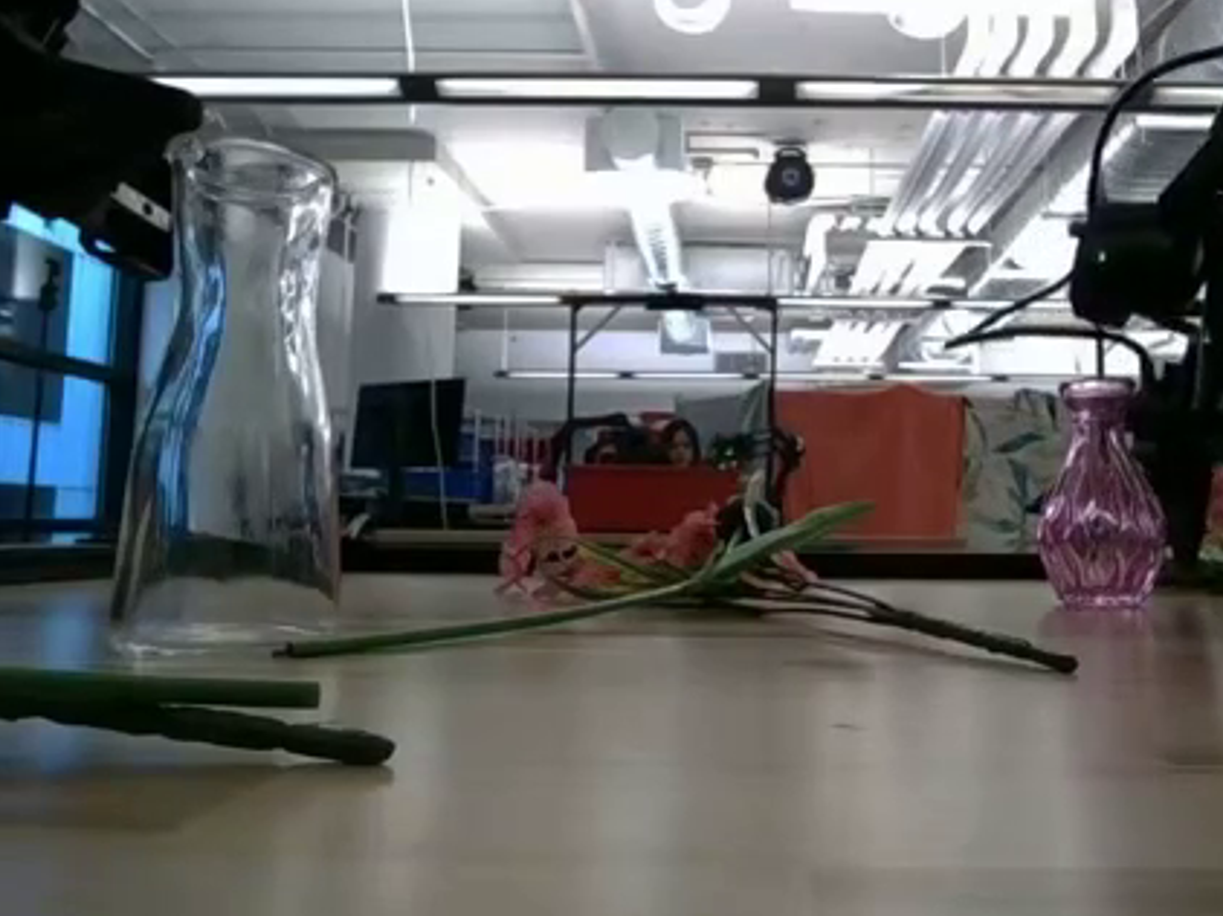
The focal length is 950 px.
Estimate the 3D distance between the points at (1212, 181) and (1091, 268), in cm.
8.2
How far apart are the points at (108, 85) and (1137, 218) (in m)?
0.530
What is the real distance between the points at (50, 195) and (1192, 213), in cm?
56.8
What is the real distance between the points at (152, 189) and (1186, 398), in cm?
55.8
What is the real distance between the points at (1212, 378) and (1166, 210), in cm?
11.3
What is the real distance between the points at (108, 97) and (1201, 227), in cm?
53.7
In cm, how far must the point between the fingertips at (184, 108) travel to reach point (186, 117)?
0.3
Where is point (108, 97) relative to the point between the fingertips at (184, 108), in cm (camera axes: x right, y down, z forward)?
-2.2, -0.2, -0.7
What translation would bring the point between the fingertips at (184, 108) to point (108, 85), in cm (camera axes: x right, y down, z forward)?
-2.3, -0.6, -0.6
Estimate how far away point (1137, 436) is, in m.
0.507
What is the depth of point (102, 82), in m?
0.335
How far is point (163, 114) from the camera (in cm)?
33.6
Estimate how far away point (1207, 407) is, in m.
0.528
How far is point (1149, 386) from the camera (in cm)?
58.3
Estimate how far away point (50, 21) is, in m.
0.389
